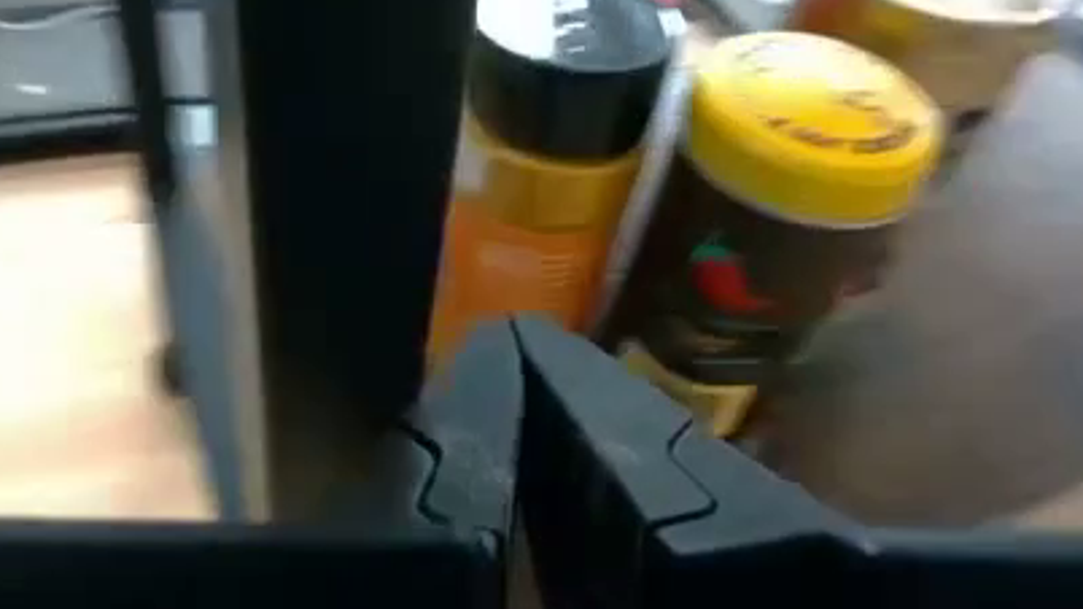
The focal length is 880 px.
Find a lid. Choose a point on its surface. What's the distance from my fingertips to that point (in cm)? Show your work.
Where the fingertips would meet: pixel (498, 350), depth ≈ 11.0 cm
Lid: pixel (809, 114), depth ≈ 16.3 cm
Ahead = object depth − fingertip depth = 16.3 − 11.0 = 5.3 cm
Right of the fingertips ≈ 6.3 cm
Down from the fingertips ≈ -3.5 cm
Total distance = √(ahead² + right² + down²) = √(5.3² + 6.3² + (-3.5)²) = 8.9 cm
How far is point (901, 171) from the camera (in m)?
0.16
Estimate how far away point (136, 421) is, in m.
0.35
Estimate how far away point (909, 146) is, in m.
0.16
